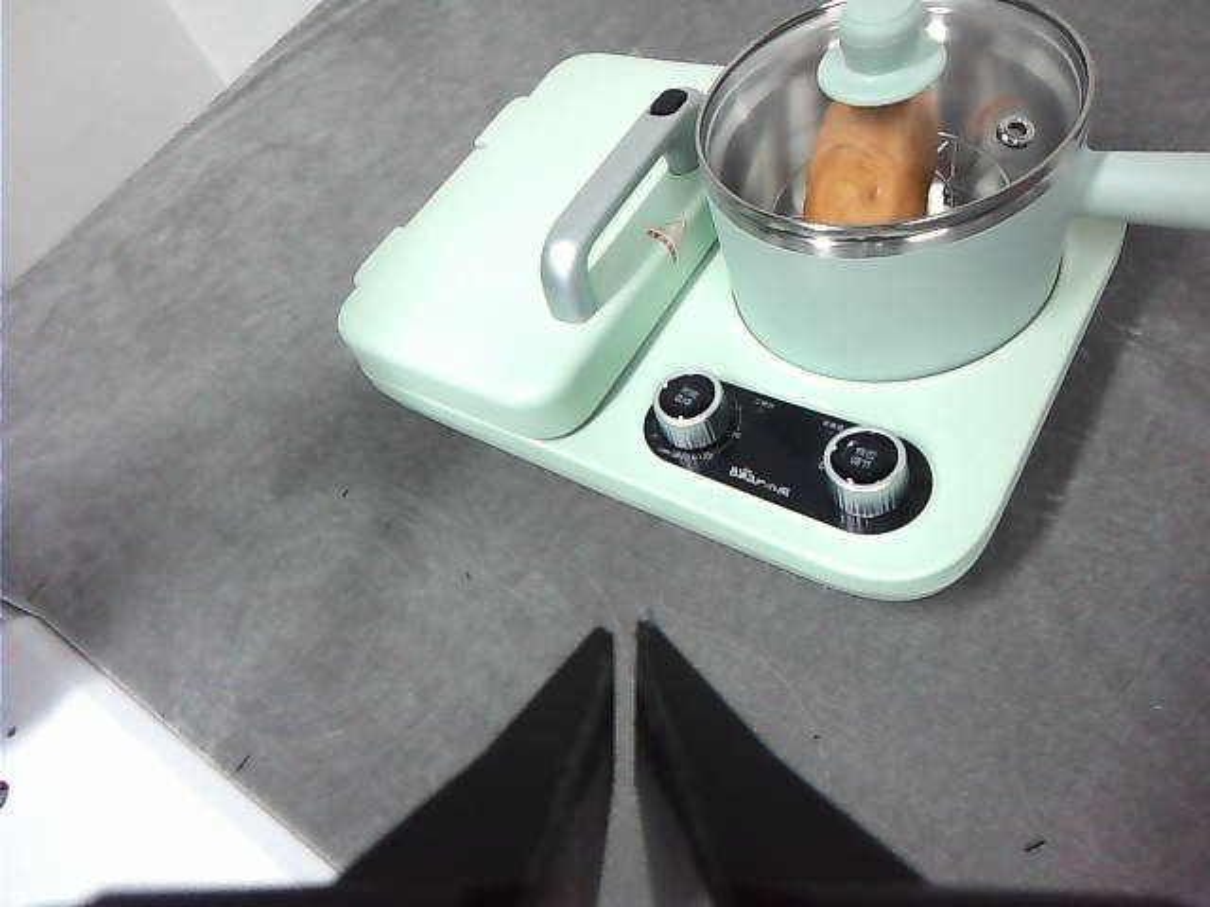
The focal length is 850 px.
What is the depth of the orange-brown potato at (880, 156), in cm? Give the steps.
True span: about 5.3 cm
Edges: (813, 156), (936, 156)
Span in the image = 936 - 813 = 123 px
Distance from the camera = focal length * true span / span in the image = 850 * 5.3 / 123 = 36.6 cm
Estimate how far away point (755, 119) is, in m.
0.39
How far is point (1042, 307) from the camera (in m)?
0.39
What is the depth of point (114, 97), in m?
1.35
